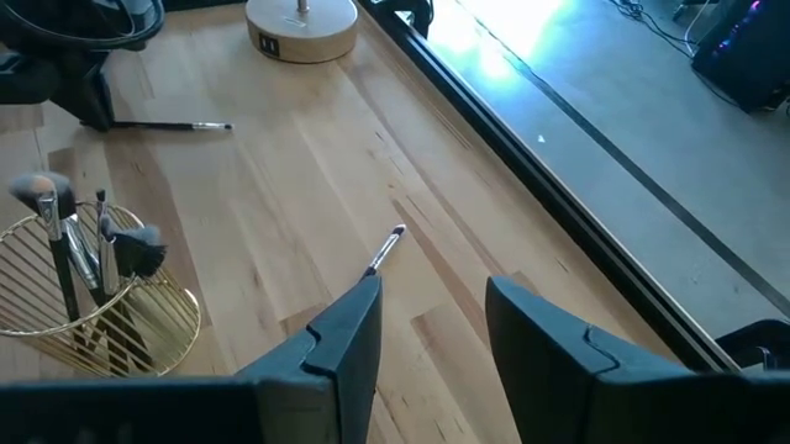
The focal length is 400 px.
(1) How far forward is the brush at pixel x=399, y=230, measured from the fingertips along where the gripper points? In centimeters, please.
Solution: 24.5cm.
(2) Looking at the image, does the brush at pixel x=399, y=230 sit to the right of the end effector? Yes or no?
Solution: No.
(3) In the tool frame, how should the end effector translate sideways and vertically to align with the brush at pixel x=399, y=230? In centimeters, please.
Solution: Left: 1.4cm, down: 7.9cm.
